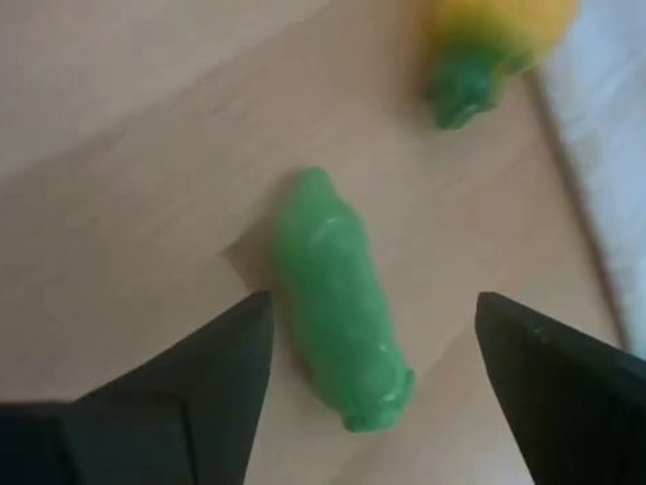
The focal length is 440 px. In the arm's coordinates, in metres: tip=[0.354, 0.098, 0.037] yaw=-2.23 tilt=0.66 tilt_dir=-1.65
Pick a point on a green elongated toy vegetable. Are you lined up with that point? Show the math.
Green elongated toy vegetable: pixel (362, 372)
Where the gripper would land if lowered vertically: (319, 301)
Gap right in the image ≈ 0.014 m
Gap up in the image ≈ -0.022 m
Image right, in the arm's axes = (cos(yaw), sin(yaw)) = (cos(-2.23), sin(-2.23)) = (-0.612, -0.790)
Image up, in the arm's axes = (-sin(yaw), cos(yaw)) = (0.790, -0.612)
Move = gap right × image right + gap up × image up = 0.014 × (-0.612, -0.790) + (-0.022) × (0.790, -0.612) = (-0.026, 0.002) m
New position = tip + move = (0.354, 0.098) + (-0.026, 0.002) = (0.328, 0.100) m
Distance to move = √((-0.026)² + 0.002²) = 0.026 m
Lined up (within 0.02 m)? 0.026 ≥ 0.02, so no
